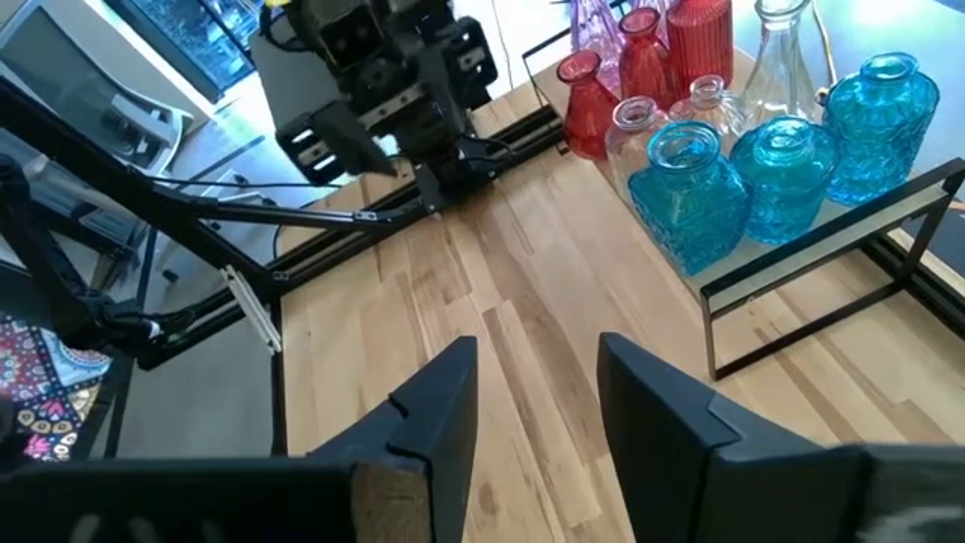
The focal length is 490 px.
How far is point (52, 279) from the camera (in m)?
0.669
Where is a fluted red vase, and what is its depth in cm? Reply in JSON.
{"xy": [691, 29], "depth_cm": 44.8}
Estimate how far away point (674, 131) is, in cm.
33.5
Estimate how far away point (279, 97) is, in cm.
110.0
